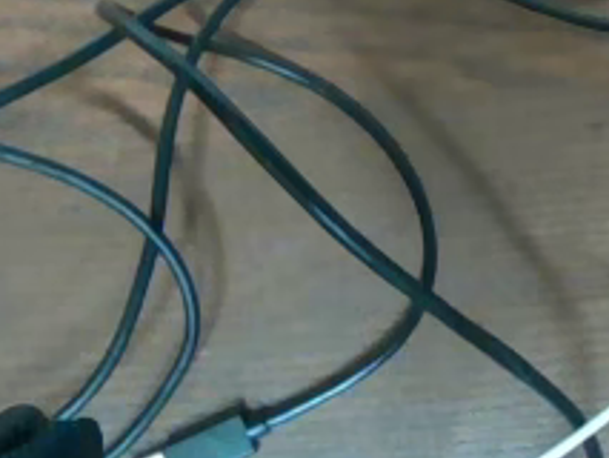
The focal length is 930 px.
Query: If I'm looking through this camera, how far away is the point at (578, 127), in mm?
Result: 318
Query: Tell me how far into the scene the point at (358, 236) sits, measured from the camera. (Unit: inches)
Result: 12.7
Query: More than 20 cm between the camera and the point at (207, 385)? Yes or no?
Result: Yes.
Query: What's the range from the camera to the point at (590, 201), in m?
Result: 0.314
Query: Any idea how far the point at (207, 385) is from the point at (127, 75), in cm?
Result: 11.1
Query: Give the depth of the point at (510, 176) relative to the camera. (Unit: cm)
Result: 31.9
